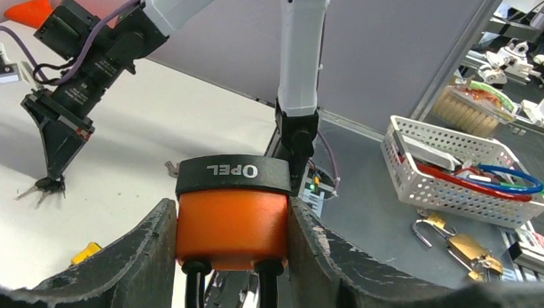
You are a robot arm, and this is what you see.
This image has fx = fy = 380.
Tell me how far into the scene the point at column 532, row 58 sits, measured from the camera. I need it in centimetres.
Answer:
141.1
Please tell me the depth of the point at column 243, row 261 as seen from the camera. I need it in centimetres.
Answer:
13.6
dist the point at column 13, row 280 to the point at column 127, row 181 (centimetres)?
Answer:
21.8
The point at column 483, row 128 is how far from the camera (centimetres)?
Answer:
104.3
